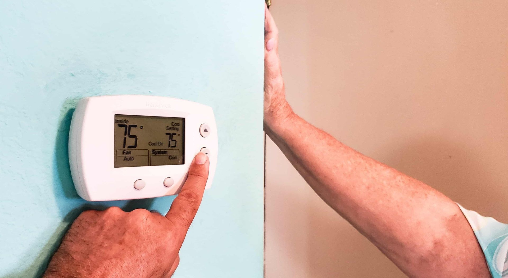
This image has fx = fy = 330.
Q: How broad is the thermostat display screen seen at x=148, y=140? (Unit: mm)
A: 58 mm.
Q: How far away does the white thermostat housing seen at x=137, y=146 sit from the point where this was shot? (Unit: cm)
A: 27.6 cm.
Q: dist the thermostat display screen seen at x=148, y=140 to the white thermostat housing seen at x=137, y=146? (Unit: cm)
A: 1.0 cm.
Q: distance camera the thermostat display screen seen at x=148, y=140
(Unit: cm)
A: 28.1 cm.
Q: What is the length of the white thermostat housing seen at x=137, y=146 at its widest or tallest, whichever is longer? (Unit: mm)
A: 122 mm.
